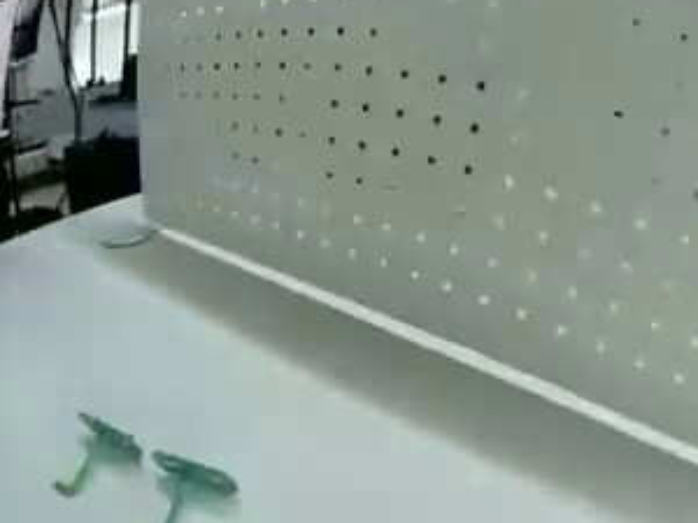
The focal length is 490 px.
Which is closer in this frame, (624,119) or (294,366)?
(624,119)

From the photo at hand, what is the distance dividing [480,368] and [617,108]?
0.186 meters

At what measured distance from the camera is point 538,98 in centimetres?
24.1

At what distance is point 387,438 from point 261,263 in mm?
215

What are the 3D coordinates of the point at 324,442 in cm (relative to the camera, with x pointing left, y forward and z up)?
(1.4, 24.5, -9.4)

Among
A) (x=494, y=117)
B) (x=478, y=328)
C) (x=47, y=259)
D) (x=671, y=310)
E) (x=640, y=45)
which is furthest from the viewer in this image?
(x=47, y=259)

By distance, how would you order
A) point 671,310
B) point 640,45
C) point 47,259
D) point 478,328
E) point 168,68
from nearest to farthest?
point 640,45
point 671,310
point 478,328
point 168,68
point 47,259

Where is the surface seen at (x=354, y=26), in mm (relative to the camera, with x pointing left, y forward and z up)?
(0, 296, 155)

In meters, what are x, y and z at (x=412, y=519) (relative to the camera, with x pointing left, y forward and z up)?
(-0.028, 0.200, -0.117)

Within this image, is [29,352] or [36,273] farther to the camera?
[36,273]

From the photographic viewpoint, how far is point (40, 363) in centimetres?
29.5

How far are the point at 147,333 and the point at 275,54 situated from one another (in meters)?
0.222

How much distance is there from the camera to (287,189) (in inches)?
14.76

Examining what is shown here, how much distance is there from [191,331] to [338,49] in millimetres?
218

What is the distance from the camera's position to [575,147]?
23.6 cm

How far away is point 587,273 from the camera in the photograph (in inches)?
9.86

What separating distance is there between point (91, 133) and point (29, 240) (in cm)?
258.3

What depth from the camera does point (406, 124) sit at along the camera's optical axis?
0.972 feet

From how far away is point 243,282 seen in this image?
41.1 centimetres

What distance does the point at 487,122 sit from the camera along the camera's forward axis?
0.864ft

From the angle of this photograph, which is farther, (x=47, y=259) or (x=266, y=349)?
(x=47, y=259)

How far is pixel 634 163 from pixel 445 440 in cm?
17.9

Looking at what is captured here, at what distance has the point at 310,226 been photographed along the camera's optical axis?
37.1 centimetres
